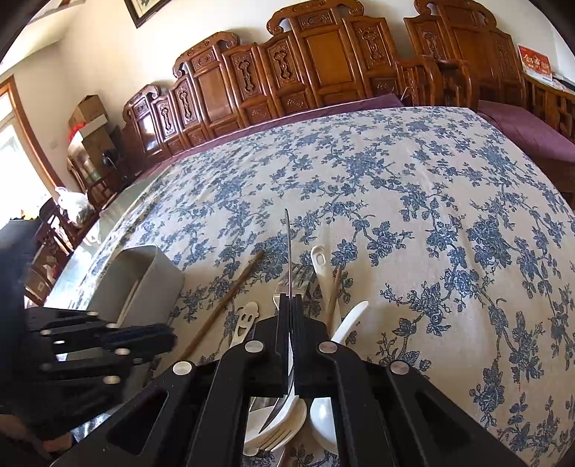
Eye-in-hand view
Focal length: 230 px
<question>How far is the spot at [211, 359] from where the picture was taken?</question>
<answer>It's roughly 0.17 meters from the lens.</answer>
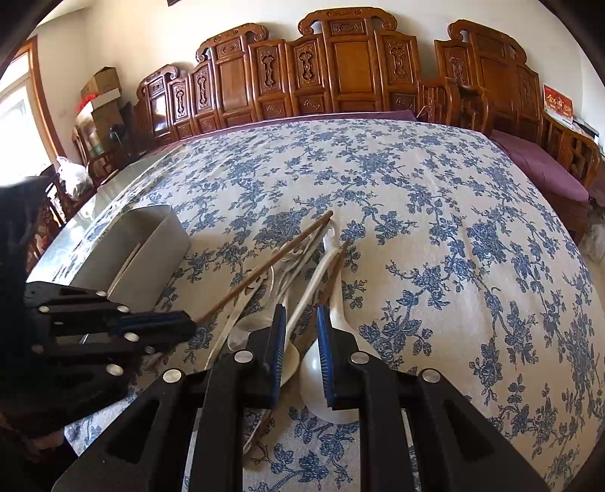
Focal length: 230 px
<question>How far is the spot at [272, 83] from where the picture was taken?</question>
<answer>It's roughly 1.04 meters from the lens.</answer>
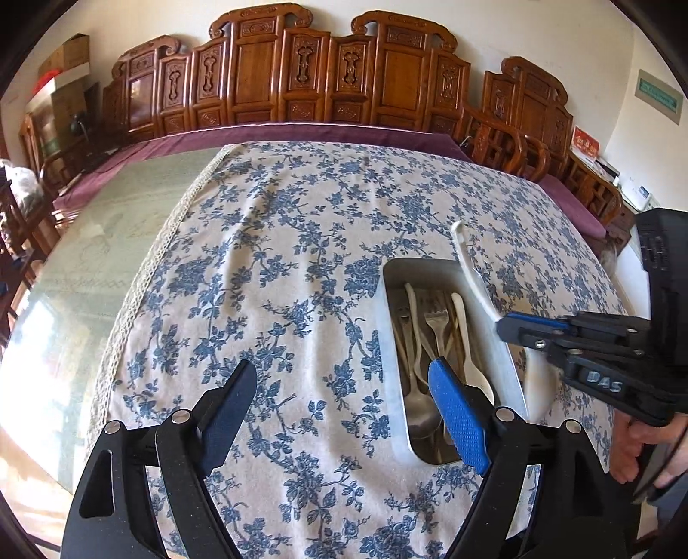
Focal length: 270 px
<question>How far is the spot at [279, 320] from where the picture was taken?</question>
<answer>It's roughly 0.28 meters from the lens.</answer>
